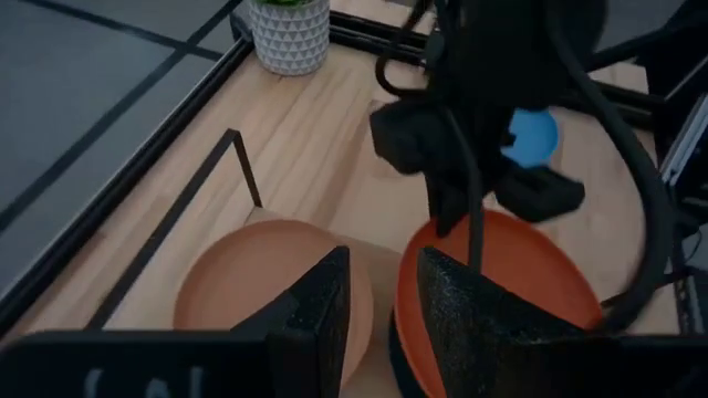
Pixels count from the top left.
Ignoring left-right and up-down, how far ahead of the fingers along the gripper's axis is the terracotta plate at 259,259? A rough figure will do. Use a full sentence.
Along where the gripper points, the separation between its tips and the terracotta plate at 259,259 is 247 mm.
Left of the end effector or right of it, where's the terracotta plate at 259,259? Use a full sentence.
To grasp the terracotta plate at 259,259, the jaws have to slide left.
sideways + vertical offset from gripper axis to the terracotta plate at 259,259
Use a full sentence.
Aligning the claw with the terracotta plate at 259,259 in the tool frame takes 116 mm to the left and 135 mm down.
